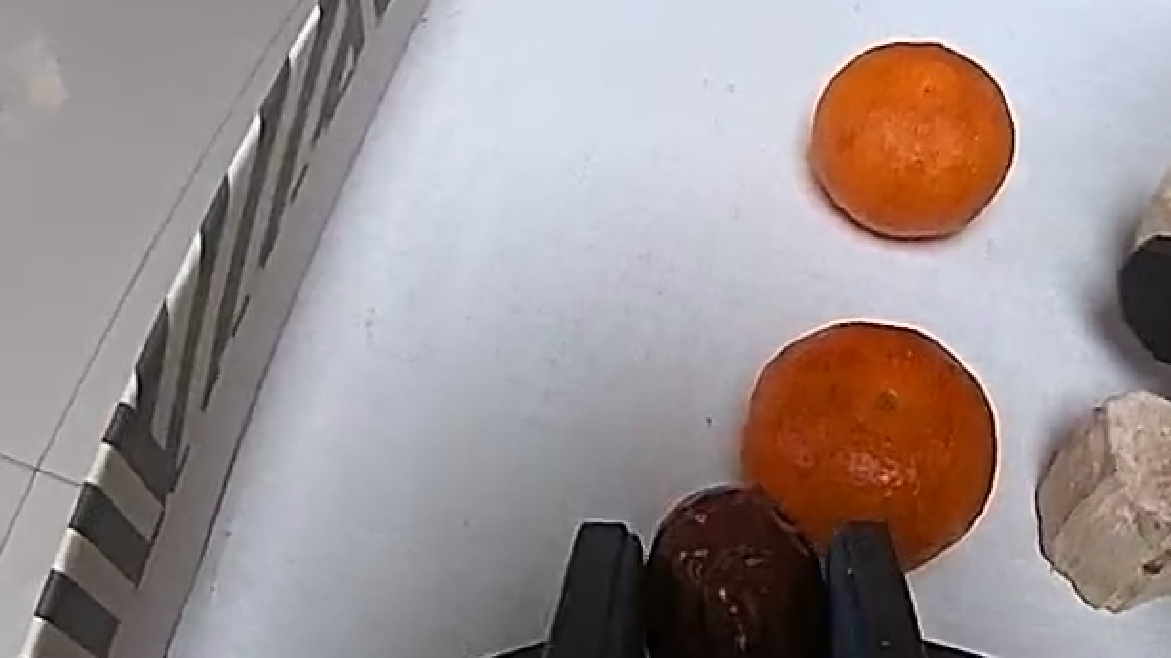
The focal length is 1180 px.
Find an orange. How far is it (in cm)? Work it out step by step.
Location: (909, 136)
Edges: (825, 84), (994, 196)
Size in the image = sqrt((994 - 825)^2 + (196 - 84)^2) = 203 px
Actual size ≈ 3.0 cm
Depth = focal length * actual size / size in the image = 1180 * 3.0 / 203 = 17.4 cm
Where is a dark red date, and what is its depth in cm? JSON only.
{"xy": [729, 618], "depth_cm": 11.1}
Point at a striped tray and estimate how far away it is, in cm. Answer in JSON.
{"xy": [330, 90], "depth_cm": 15.6}
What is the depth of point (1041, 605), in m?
0.155
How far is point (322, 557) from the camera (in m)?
0.143
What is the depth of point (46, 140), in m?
1.134
